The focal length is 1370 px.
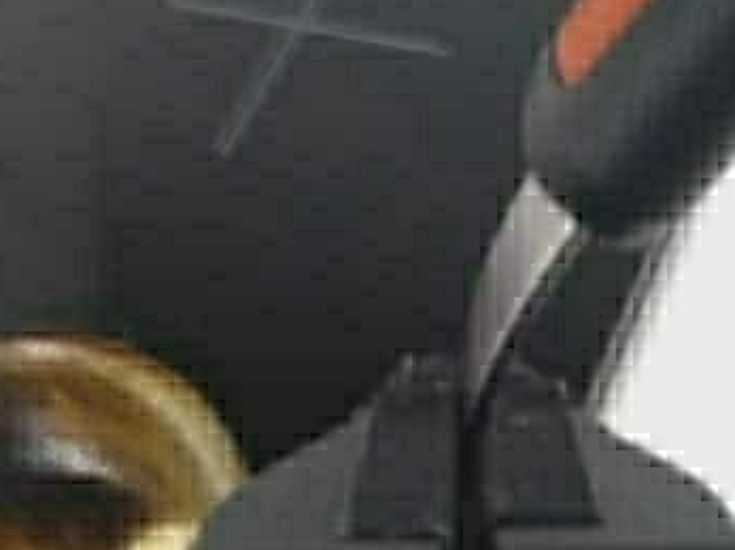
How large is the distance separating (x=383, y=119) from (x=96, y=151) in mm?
125

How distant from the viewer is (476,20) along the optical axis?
1.852 ft

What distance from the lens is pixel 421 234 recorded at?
0.52 m

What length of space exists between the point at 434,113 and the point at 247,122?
8.1cm

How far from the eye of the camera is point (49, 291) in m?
0.56

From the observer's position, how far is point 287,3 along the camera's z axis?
1.981 feet

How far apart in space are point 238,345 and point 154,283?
1.99 inches

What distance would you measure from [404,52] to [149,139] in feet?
0.37

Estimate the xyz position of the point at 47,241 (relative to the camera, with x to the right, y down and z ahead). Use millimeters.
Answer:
(-129, -14, 570)

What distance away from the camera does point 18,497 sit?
46.9 centimetres

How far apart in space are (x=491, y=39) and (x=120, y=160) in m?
0.16

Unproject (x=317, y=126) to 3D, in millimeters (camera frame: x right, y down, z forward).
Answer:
(-20, -60, 561)

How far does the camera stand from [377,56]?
57.1 cm

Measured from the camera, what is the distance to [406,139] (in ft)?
1.78

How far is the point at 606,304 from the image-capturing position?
0.45 m

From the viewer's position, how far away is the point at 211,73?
0.59 metres

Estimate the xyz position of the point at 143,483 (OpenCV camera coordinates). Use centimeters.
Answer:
(-7.4, 6.9, 46.2)

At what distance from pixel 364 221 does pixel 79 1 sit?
20.1 centimetres
